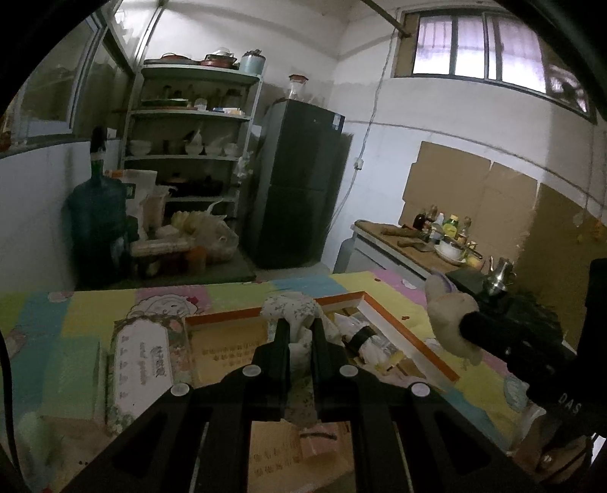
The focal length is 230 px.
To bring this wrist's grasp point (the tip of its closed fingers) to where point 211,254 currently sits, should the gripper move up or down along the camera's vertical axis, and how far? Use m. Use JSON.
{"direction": "up", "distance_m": 0.078}

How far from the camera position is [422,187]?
137.5 cm

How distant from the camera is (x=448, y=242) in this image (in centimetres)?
100.4

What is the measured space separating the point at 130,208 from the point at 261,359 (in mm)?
1211

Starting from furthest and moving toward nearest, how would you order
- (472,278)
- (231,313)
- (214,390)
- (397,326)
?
(472,278), (397,326), (231,313), (214,390)

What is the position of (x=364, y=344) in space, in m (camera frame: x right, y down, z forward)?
(0.080, 0.103, 0.280)

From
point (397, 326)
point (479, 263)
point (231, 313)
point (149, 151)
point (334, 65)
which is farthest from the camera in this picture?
point (334, 65)

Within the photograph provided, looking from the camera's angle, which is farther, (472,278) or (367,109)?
(367,109)

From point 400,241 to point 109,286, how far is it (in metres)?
1.315

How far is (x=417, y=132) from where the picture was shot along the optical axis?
1346 mm

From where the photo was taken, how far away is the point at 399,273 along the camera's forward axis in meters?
1.030

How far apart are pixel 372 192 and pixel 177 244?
5.049 feet

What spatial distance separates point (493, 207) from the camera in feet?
3.195

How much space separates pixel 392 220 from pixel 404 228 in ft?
1.411

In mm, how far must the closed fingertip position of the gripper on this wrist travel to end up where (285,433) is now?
138

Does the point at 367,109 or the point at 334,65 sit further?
the point at 334,65

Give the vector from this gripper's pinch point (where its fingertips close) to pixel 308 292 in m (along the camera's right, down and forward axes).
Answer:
(0.013, 0.017, 0.294)

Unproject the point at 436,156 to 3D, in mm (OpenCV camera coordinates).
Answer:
(895, -720, 1241)

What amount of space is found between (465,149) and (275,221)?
5.125 ft

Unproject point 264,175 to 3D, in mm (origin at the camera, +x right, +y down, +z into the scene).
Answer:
(-308, -733, 1803)

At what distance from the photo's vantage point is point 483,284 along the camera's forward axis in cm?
73.5

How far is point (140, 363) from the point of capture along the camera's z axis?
152 mm

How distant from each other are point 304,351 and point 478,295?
0.908 m

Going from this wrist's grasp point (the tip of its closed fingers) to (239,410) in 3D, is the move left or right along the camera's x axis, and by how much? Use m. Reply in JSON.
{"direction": "left", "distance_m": 0.018}

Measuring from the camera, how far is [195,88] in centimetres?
140.5

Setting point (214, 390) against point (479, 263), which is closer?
point (214, 390)

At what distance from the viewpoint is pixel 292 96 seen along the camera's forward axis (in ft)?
5.550
